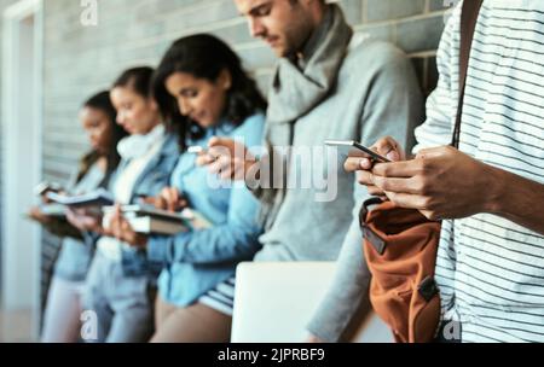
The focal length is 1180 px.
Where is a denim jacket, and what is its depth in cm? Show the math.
Pixel: (218, 240)
Opposite edges: (181, 306), (249, 117)
Apparent size = √((249 - 181)² + (306 - 117)²) = 201 px
Physical size ≈ 50.0 cm
Distance = focal length × physical size / apparent size = 1180 × 50.0 / 201 = 293.5 cm
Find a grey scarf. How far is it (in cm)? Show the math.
Pixel: (301, 98)
Opposite edges: (260, 221), (337, 6)
Apparent size = √((337 - 260)² + (221 - 6)²) = 228 px
Physical size ≈ 52.6 cm
Distance = focal length × physical size / apparent size = 1180 × 52.6 / 228 = 272.2 cm
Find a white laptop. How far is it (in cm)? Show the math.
Pixel: (285, 302)
Opposite edges: (235, 297), (386, 326)
Apparent size = √((386 - 235)² + (326 - 297)²) = 154 px
Physical size ≈ 35.5 cm
Distance = focal length × physical size / apparent size = 1180 × 35.5 / 154 = 272.0 cm
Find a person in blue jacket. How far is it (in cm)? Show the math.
Pixel: (229, 208)
Opposite edges: (195, 341), (212, 36)
Apparent size = √((212 - 195)² + (341 - 36)²) = 305 px
Physical size ≈ 76.5 cm
Distance = focal length × physical size / apparent size = 1180 × 76.5 / 305 = 296.0 cm
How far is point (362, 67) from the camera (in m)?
2.64
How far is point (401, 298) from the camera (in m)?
2.49
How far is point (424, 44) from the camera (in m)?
2.57
